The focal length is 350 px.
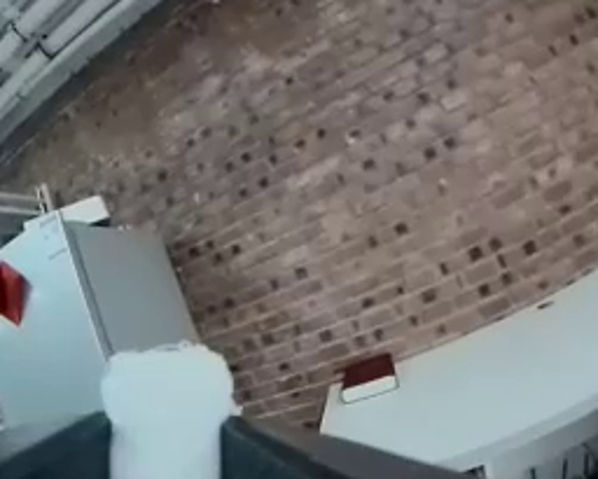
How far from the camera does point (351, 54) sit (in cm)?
128.1

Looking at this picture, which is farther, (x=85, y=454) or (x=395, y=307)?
(x=395, y=307)

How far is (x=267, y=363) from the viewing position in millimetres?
1270

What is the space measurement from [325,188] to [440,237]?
41.4 cm

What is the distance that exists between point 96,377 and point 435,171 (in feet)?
3.931

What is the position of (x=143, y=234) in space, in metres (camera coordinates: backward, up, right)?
(-1.157, 0.017, -0.540)

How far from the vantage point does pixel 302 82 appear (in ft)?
4.272

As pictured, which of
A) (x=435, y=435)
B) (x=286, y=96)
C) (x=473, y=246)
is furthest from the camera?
(x=286, y=96)

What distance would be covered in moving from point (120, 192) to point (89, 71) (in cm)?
71.8

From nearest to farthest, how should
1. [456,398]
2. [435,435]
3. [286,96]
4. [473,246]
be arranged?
[435,435] < [456,398] < [473,246] < [286,96]

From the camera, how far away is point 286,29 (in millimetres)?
1323

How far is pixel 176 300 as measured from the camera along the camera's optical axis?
119.4 centimetres

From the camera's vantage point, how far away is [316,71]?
129.6cm

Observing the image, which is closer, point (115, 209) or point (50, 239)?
point (50, 239)

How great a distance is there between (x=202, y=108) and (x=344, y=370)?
1.135m

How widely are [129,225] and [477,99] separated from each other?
142.2cm

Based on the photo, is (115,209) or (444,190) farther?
(115,209)

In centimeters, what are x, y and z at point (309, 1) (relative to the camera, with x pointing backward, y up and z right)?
(-131.5, 95.3, 9.6)

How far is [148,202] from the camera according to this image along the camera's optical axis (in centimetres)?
136.9

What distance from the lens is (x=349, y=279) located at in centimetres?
124.4

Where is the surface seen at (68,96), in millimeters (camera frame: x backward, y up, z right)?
(-1477, 769, -1140)

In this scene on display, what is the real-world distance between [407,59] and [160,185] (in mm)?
1069

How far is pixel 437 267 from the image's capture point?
120.8 cm
